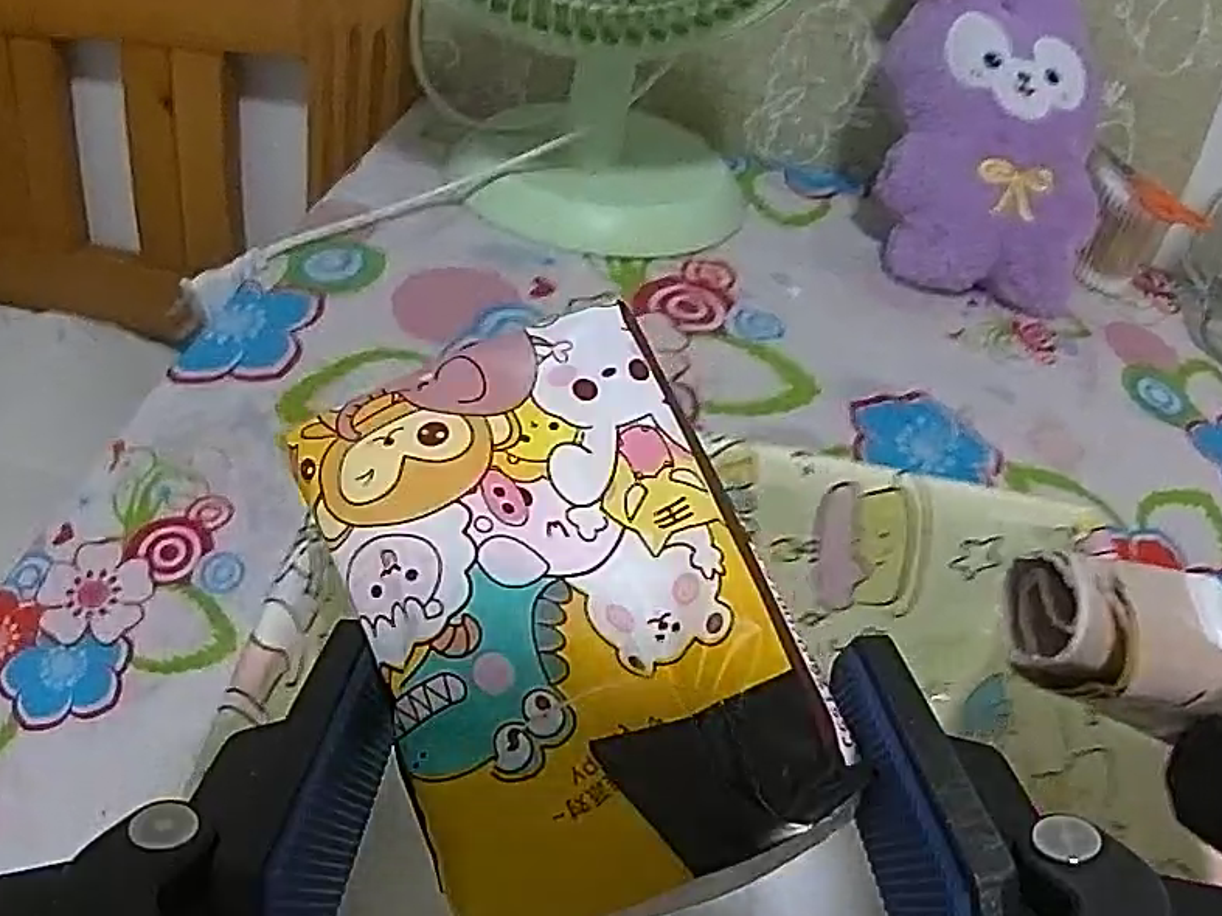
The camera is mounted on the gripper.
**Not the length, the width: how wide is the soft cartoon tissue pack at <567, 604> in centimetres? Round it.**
I'd put it at 4 centimetres.

